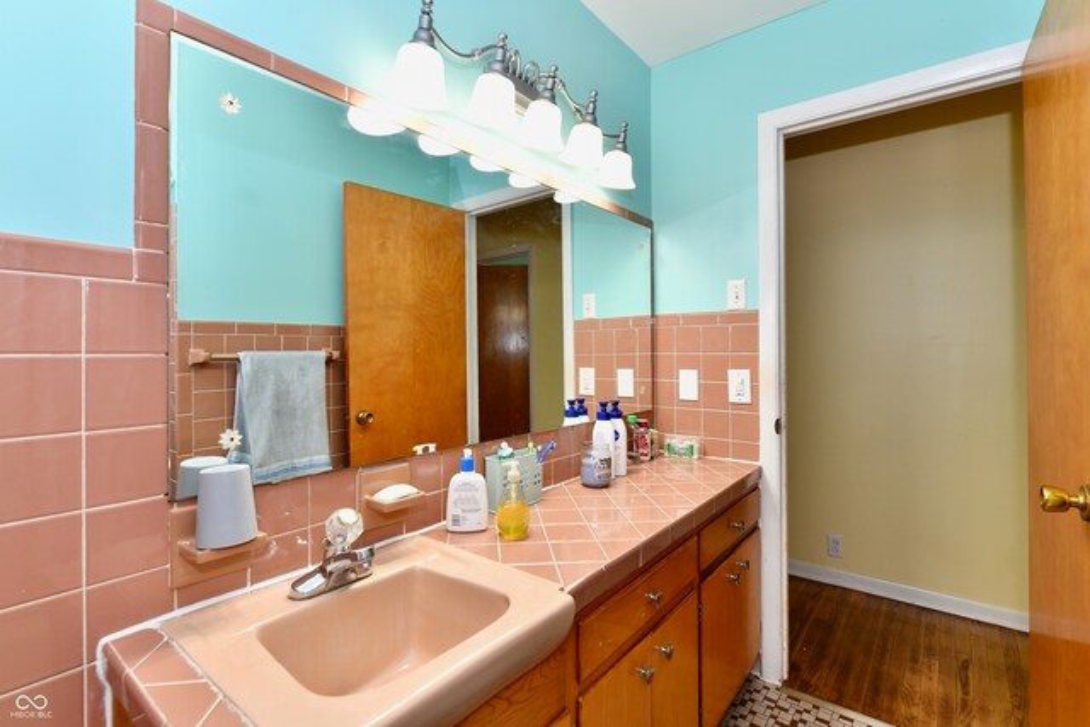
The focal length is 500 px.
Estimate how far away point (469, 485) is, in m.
1.134
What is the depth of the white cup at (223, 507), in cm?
78.6
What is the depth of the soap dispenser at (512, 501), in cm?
108.6
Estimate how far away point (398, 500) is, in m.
1.028
